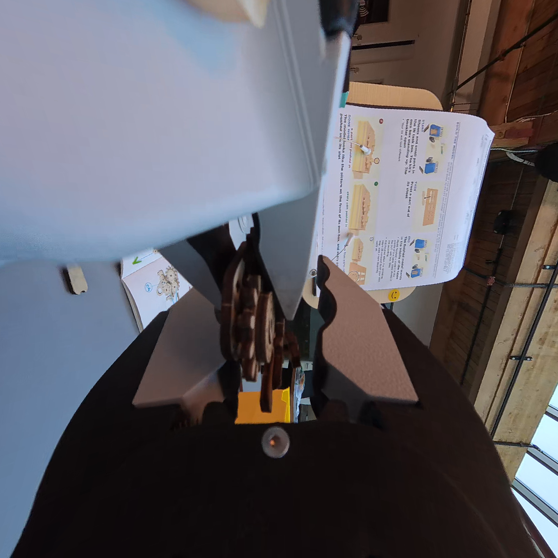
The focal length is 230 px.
**Question:** Is it the point at (x=413, y=161) or the point at (x=218, y=198) that's closer to the camera?
**Answer:** The point at (x=218, y=198).

**Question:** Please tell me the depth of the point at (x=544, y=367) as seen from the camera. [m]
**Answer:** About 2.89 meters.

**Question:** Range to the point at (x=540, y=118) in m?
**Answer:** About 2.09 meters.

**Question:** So how far away from us is the point at (x=417, y=368) in this picture in m?
**Answer:** About 0.07 meters.

**Question:** Give me the range from the camera to the point at (x=443, y=284). [m]
**Answer:** About 4.03 meters.

**Question:** What's the z-distance of the point at (x=486, y=28) from the camera in m?
**Answer:** About 3.22 meters.

